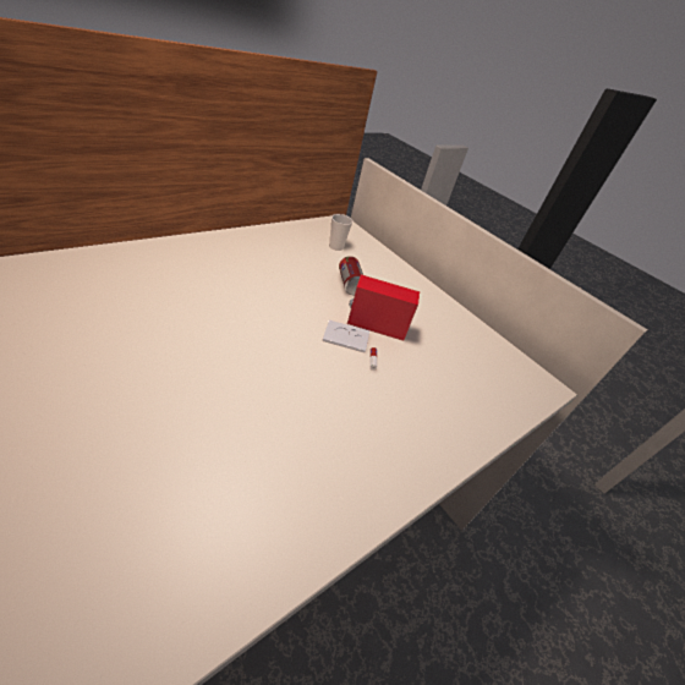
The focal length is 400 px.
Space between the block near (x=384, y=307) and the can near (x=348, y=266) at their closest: 7.3 cm
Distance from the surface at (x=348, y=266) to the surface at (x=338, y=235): 19.0 cm
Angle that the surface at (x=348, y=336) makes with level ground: 4 deg
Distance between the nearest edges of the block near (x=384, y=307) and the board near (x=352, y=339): 1.1 cm
